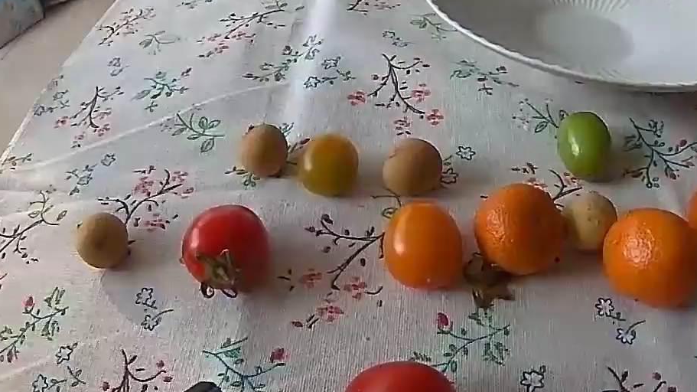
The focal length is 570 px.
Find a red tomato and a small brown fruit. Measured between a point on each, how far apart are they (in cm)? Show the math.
Red tomato: pixel (227, 249), depth ≈ 21.2 cm
Small brown fruit: pixel (100, 239), depth ≈ 23.0 cm
Offset across the image ≈ 6.9 cm
Depth offset = 23.0 − 21.2 = 1.8 cm
Distance = √(offset across the image² + depth offset²) = √(6.9² + 1.8²) = 7.1 cm
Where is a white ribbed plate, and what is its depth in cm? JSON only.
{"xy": [568, 1], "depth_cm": 34.7}
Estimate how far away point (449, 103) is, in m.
0.29
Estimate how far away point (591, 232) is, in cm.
22.3
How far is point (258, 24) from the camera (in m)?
0.35
